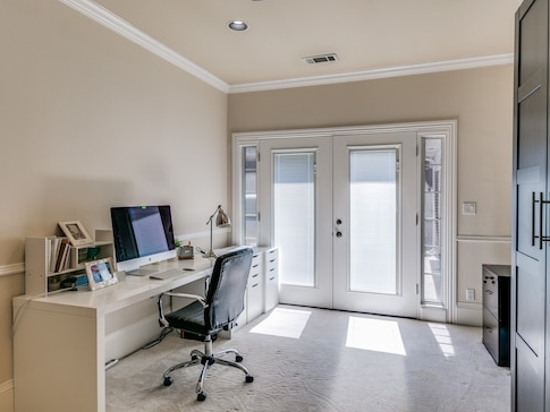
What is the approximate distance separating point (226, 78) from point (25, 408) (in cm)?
349

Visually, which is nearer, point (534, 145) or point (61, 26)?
point (534, 145)

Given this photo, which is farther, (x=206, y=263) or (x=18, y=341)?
(x=206, y=263)

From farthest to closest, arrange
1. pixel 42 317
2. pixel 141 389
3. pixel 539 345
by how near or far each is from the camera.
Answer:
pixel 141 389 > pixel 42 317 > pixel 539 345

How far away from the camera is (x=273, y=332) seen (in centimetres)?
347

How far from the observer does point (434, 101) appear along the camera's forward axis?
3.66 metres

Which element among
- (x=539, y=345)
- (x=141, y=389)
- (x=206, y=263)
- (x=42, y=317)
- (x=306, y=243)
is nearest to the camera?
(x=539, y=345)

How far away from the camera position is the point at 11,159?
7.13 feet

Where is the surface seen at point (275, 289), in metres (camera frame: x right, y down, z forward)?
(0.01, 0.98, 4.24)

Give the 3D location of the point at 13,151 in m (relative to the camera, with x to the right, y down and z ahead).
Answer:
(-1.57, -0.33, 2.18)

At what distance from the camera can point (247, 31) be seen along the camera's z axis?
2.93 m

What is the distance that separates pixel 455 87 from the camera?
3581mm

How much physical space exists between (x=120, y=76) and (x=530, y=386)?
3.40 meters

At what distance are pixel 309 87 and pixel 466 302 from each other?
2.92 meters

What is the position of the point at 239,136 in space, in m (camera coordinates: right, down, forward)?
(-0.43, -0.88, 4.42)

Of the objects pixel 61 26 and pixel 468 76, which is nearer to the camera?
pixel 61 26

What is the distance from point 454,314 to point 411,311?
1.39 ft

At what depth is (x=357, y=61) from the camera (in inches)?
141

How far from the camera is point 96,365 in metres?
1.93

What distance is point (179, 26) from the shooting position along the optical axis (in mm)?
2879

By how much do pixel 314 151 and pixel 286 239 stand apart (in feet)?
3.67

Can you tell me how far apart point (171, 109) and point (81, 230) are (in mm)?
1574

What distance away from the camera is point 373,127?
3.84 m
